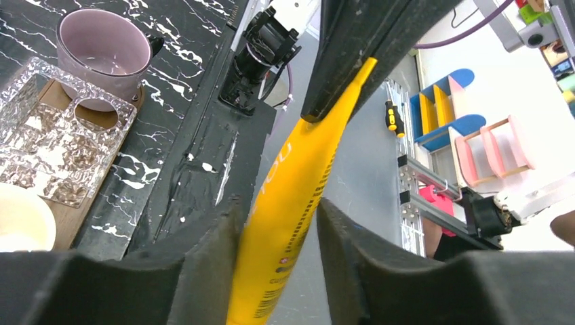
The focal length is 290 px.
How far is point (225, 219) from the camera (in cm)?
10.7
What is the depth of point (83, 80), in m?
0.287
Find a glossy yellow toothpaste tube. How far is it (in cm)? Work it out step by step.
Pixel: (290, 193)
Edges: (266, 178), (319, 199)
Apparent span = √((319 - 266)² + (199 - 178)²) = 57 px
Physical span ≈ 2.2 cm
Depth = focal length · physical span / apparent span = 290 · 2.2 / 57 = 11.2 cm
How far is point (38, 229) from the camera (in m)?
0.222
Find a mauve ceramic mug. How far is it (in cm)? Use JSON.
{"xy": [106, 51], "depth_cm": 36.8}
